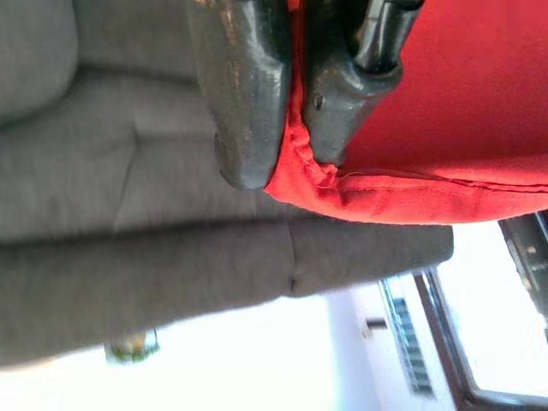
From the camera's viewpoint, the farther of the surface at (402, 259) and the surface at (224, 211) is the surface at (402, 259).
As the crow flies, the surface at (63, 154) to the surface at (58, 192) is 0.068 m.
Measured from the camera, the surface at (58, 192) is 0.594 m away.
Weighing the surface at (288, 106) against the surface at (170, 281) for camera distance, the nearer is the surface at (288, 106).
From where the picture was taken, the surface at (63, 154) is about 0.595 m away.
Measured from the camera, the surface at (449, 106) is 0.111 m away.
